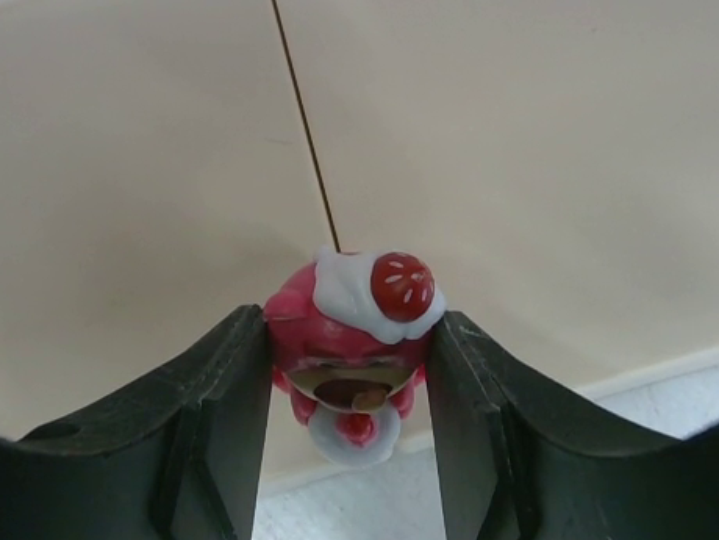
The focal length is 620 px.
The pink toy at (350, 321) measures 4 centimeters across.
